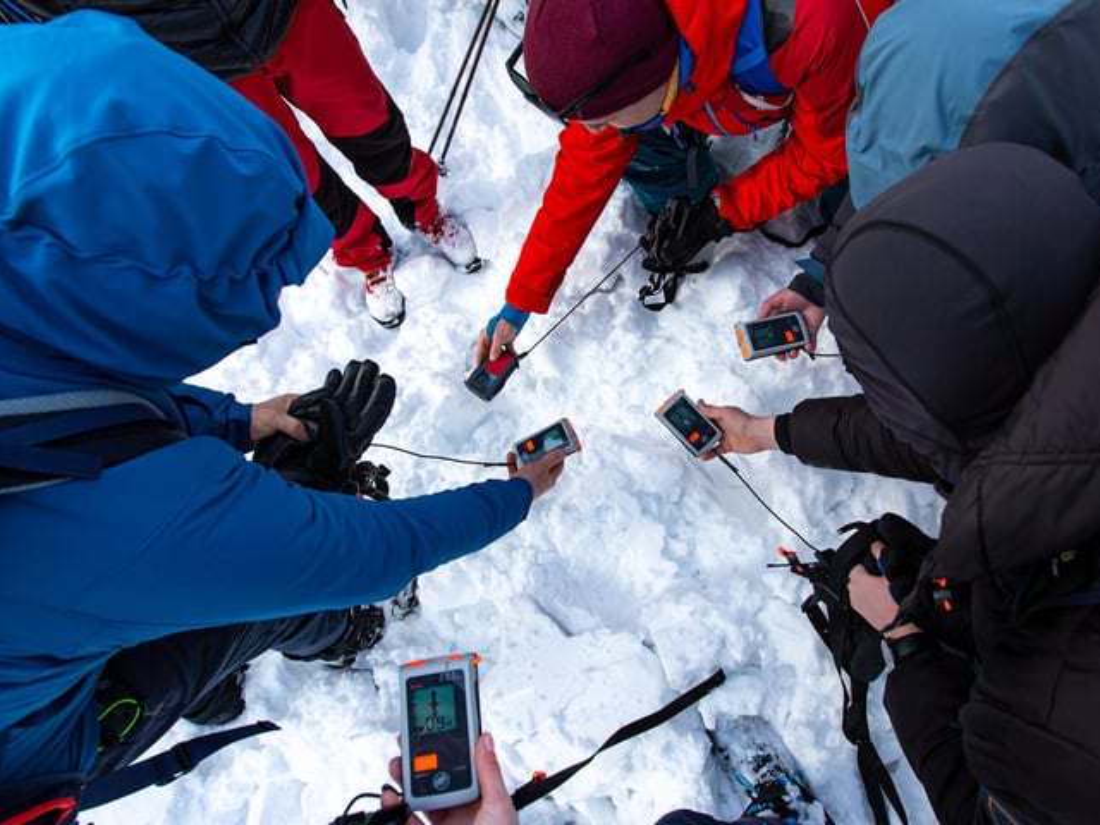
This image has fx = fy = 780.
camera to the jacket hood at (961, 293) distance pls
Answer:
62.7 cm from the camera.
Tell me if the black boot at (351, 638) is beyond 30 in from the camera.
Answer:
Yes.
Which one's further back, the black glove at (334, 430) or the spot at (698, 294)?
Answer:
Probably the spot at (698, 294).
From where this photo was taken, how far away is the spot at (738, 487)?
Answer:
It's about 142.0 cm away.
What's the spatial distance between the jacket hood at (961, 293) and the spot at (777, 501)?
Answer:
Just about 79.8 cm.
